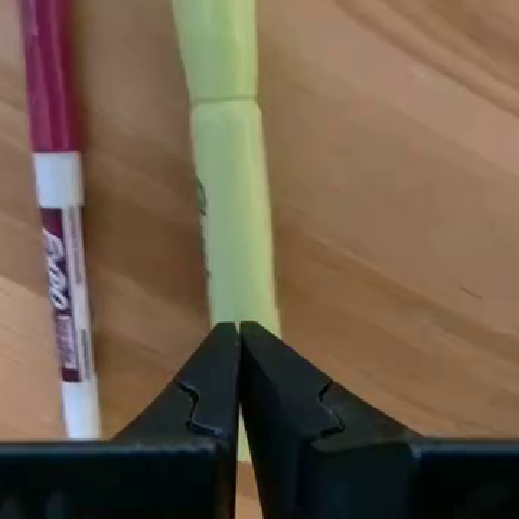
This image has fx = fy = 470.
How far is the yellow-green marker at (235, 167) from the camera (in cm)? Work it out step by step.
Physical size: about 1.7 cm
Edges: (195, 170), (265, 165)
Size in the image = sqrt((265 - 195)^2 + (170 - 165)^2) = 70 px
Depth = focal length * physical size / size in the image = 470 * 1.7 / 70 = 11.4 cm
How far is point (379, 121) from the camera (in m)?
0.12
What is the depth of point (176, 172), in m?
0.12
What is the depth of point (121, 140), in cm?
12.2
